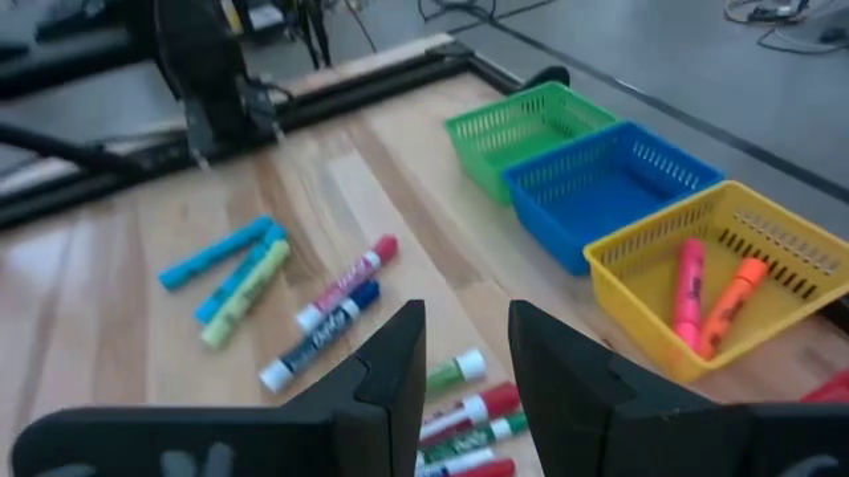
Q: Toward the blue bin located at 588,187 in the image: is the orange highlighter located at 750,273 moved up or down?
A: up
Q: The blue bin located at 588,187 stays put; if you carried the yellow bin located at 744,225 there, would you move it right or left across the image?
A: left
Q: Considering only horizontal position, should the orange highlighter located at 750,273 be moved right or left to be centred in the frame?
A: left
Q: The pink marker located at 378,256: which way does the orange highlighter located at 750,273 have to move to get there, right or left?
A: left
